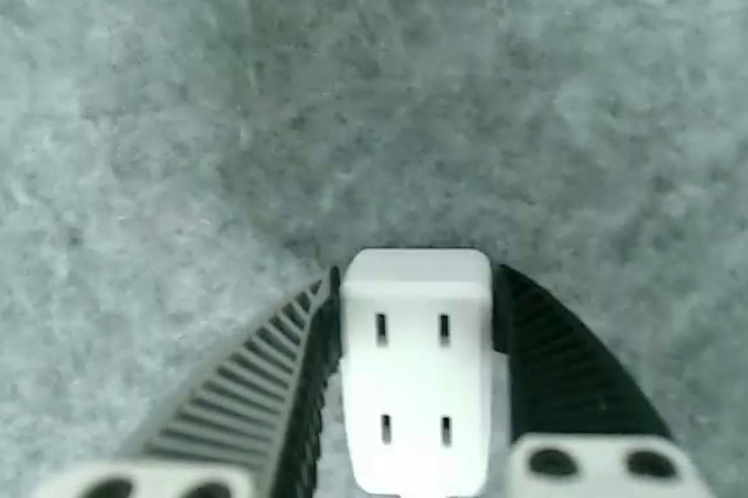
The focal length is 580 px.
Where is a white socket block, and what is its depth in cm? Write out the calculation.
Location: (414, 303)
Edges: (342, 373), (491, 373)
Size in pixels = 491 - 342 = 149 px
Real size ≈ 3.0 cm
Depth = focal length · real size / size in pixels = 580 · 3.0 / 149 = 11.7 cm
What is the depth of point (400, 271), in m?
0.115
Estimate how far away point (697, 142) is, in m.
0.116
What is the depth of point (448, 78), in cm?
11.8
